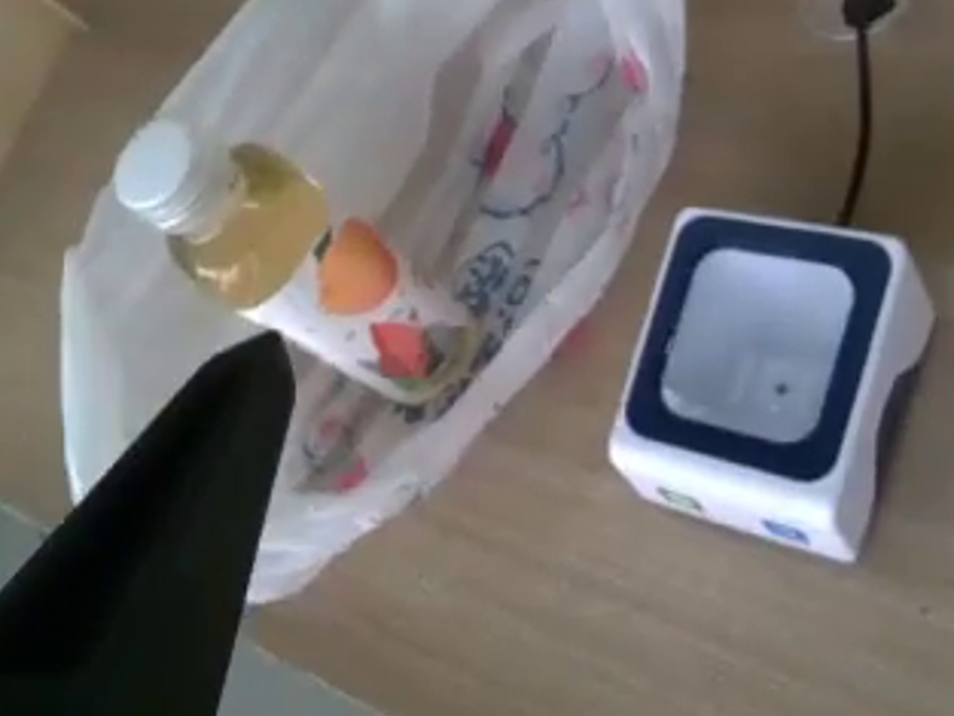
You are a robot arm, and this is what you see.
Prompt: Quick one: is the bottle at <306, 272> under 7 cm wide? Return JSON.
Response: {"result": true}

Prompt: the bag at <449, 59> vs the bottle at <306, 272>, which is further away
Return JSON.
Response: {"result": "bag"}

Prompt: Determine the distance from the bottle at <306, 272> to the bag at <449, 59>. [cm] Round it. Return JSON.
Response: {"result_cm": 20}

